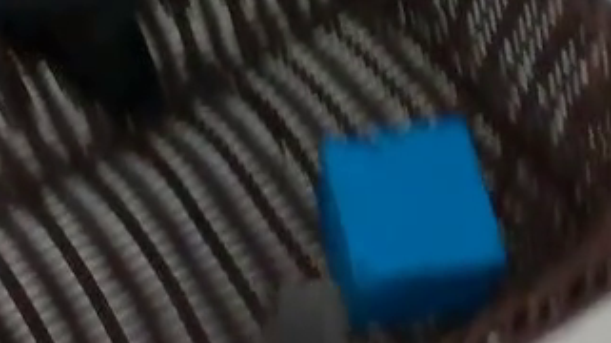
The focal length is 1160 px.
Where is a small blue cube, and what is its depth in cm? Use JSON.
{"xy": [415, 244], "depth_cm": 44.1}
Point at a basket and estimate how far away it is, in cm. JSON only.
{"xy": [31, 279], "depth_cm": 53.2}
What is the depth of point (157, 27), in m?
0.547
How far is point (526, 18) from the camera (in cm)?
52.4
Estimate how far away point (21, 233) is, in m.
0.546
